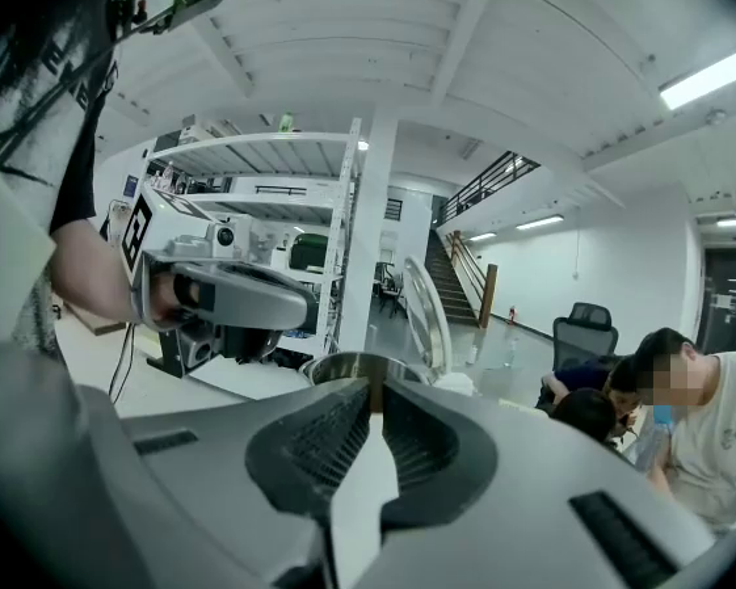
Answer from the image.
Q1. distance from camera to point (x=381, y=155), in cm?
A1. 142.8cm.

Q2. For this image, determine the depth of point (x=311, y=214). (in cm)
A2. It's about 133.7cm away.

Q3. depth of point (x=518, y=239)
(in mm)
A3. Approximately 4052mm.

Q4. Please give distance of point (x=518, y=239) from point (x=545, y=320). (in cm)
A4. Best guess: 217.2cm.

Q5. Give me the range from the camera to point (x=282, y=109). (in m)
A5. Roughly 1.556m.

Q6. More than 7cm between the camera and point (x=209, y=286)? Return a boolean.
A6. True

